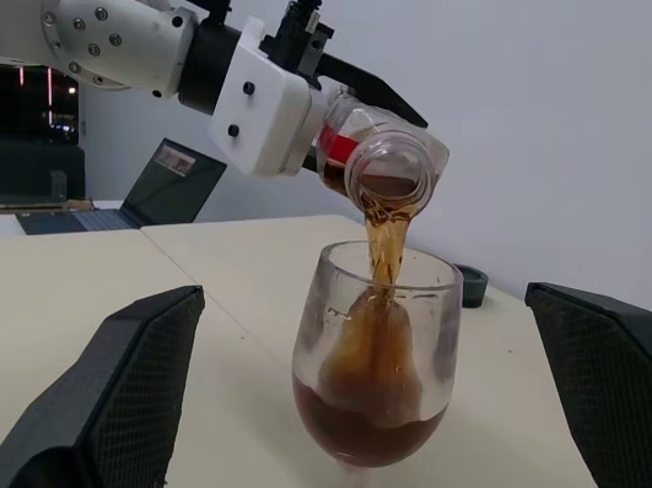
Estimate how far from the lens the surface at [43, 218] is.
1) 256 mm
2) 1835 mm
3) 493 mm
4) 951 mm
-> 4) 951 mm
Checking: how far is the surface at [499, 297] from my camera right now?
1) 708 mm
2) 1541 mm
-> 1) 708 mm
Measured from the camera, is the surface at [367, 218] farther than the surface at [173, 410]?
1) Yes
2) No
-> 1) Yes
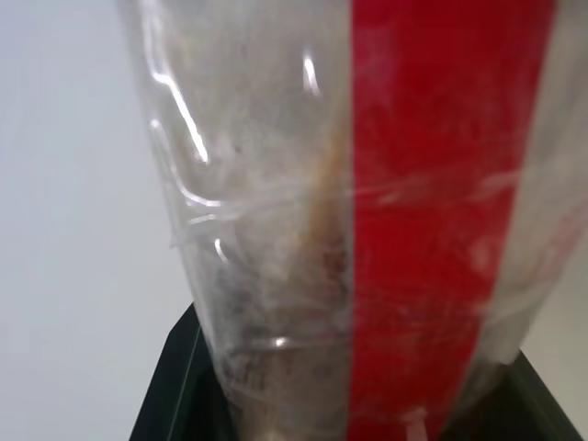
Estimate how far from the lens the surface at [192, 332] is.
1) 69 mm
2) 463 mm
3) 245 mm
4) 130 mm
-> 1) 69 mm
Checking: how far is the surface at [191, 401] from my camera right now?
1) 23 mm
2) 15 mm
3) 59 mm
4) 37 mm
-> 3) 59 mm
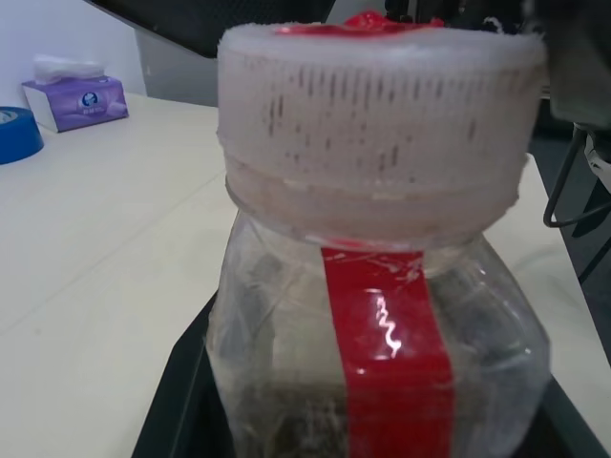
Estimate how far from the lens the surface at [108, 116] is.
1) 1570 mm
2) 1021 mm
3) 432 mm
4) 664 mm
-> 4) 664 mm
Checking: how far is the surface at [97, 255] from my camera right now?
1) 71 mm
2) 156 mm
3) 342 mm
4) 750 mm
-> 3) 342 mm
